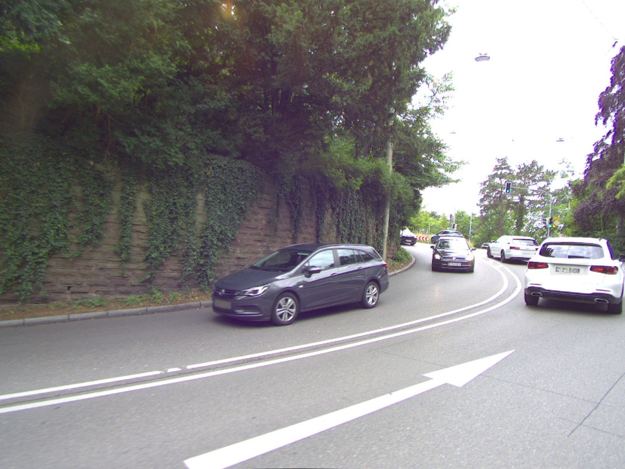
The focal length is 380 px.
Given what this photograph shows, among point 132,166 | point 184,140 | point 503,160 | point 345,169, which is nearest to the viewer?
point 132,166

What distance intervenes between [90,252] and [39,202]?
55.3 inches

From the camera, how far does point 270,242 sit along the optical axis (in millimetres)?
11605

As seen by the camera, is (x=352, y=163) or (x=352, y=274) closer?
(x=352, y=274)

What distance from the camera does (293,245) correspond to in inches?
480

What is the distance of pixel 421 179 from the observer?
18788 millimetres

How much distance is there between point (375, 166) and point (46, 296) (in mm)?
11570

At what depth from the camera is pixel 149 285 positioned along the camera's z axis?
9.09m

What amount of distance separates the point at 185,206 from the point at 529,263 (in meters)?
8.22

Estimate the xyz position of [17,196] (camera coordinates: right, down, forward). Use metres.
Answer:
(-6.12, -0.76, 7.77)

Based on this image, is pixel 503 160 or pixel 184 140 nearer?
pixel 184 140

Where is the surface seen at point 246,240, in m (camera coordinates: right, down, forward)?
(-1.90, 0.17, 10.95)

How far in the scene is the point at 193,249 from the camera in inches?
383

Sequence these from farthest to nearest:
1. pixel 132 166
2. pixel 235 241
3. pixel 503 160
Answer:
pixel 503 160
pixel 235 241
pixel 132 166

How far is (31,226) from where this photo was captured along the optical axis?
26.1ft

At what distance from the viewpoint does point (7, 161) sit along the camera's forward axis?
7.72 metres

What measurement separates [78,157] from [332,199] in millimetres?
7957

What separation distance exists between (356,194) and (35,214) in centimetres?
1043

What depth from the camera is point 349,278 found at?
8.52 meters

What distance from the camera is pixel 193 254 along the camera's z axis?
31.5 ft

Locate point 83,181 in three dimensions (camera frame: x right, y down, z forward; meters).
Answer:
(-5.13, -1.15, 8.46)

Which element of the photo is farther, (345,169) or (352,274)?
(345,169)

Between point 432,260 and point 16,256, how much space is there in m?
15.4
